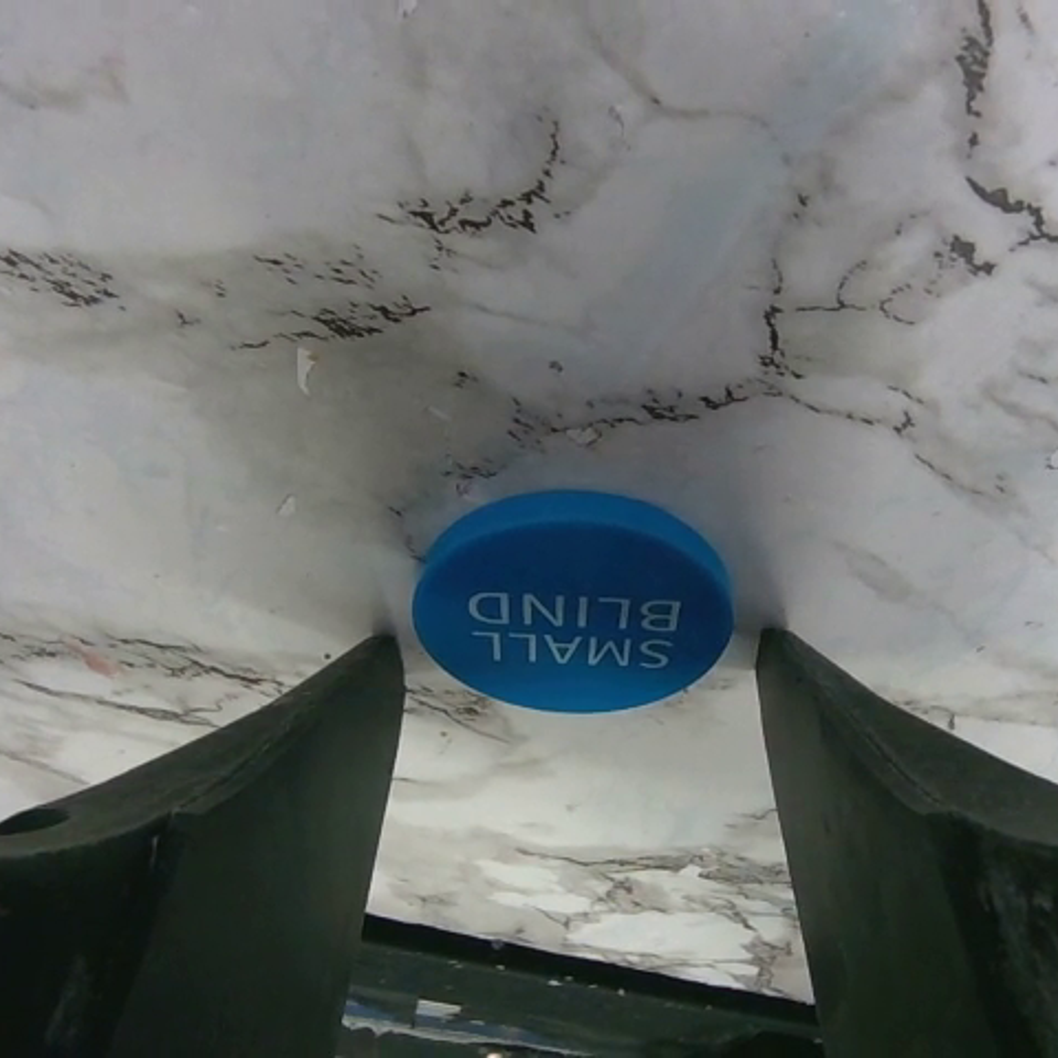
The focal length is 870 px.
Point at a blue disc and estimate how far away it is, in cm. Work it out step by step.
Location: (574, 598)
Edges: (413, 601), (732, 601)
Size in pixels = 732 − 413 = 319 px
Physical size ≈ 4.9 cm
Distance from the camera = focal length × physical size / size in pixels = 870 × 4.9 / 319 = 13.4 cm
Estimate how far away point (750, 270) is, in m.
0.097
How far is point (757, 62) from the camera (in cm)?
8.2
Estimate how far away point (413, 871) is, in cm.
22.1
